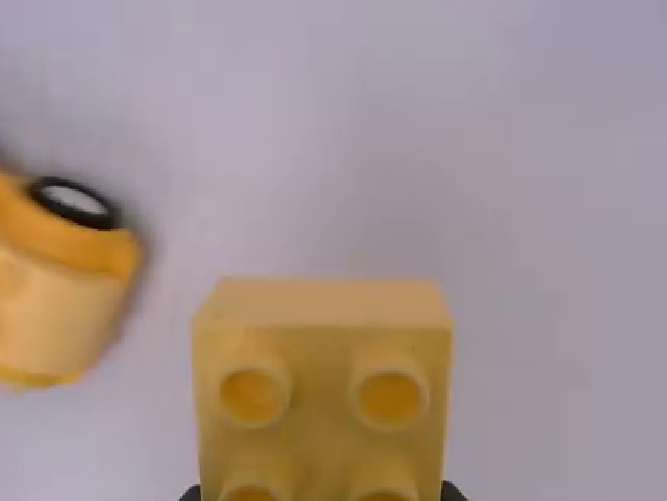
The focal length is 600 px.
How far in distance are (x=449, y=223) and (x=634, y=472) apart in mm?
108

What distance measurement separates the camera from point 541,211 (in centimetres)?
18.5

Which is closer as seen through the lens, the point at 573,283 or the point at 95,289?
the point at 95,289

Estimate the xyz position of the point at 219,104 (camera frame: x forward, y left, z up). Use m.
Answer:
(0.183, 0.035, 0.044)

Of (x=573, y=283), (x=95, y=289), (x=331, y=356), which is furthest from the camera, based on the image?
(x=573, y=283)

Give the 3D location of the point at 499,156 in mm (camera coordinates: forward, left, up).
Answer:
(182, -50, 28)

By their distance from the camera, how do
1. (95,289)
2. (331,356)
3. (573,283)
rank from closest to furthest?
(331,356) < (95,289) < (573,283)

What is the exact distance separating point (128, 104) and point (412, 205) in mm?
92

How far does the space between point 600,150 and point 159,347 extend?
152 mm

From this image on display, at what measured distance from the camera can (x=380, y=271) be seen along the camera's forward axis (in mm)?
190

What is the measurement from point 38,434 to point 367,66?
16.9 cm

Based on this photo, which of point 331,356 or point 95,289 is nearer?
point 331,356

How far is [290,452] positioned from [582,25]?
154 mm

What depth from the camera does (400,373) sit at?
0.070 meters

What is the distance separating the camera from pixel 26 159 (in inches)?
7.44

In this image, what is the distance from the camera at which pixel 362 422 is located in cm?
7.1

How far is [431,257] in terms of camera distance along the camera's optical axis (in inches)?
7.43

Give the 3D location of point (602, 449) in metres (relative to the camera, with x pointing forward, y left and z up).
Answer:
(0.198, -0.091, -0.067)

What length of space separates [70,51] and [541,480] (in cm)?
20.6

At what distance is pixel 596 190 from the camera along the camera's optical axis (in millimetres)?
183

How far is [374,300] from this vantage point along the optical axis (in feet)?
0.273

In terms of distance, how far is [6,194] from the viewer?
0.168 metres

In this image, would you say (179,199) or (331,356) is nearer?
(331,356)
